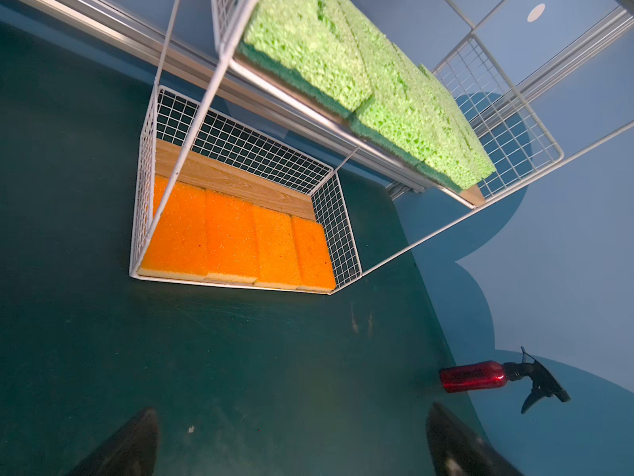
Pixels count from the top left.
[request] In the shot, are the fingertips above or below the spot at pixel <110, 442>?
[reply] Above
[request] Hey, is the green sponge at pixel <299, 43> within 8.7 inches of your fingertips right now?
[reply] Yes
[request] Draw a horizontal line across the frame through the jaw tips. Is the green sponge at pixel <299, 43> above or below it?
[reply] Above
